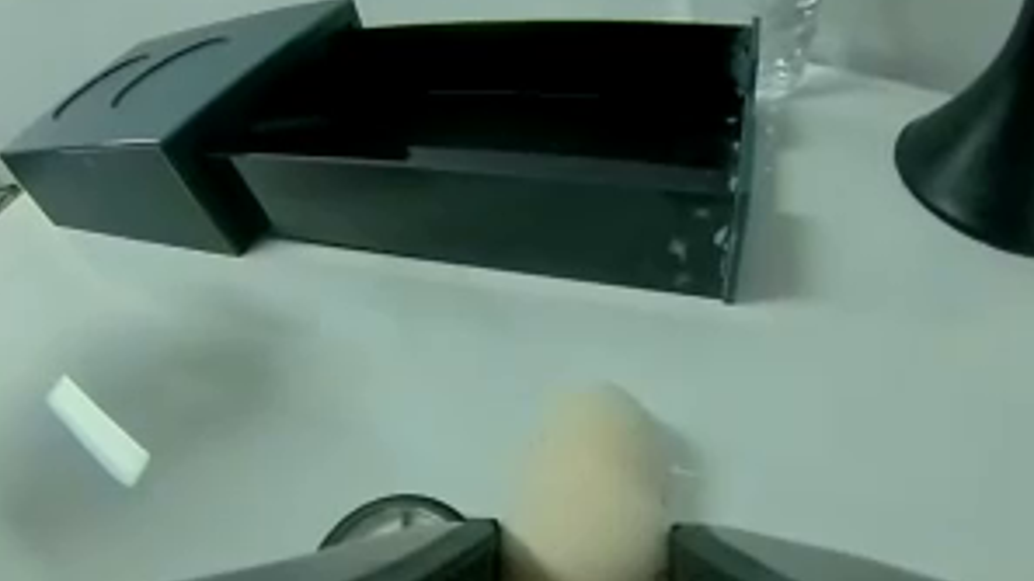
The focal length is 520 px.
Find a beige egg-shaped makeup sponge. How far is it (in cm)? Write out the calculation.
Pixel: (593, 495)
Opposite edges: (516, 490), (668, 504)
Apparent size = √((668 - 516)² + (504 - 490)²) = 153 px
Actual size ≈ 3.7 cm
Distance = focal length · actual size / apparent size = 520 · 3.7 / 153 = 12.6 cm
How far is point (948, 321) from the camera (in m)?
0.160
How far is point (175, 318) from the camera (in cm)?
20.9
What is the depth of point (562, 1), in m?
0.325
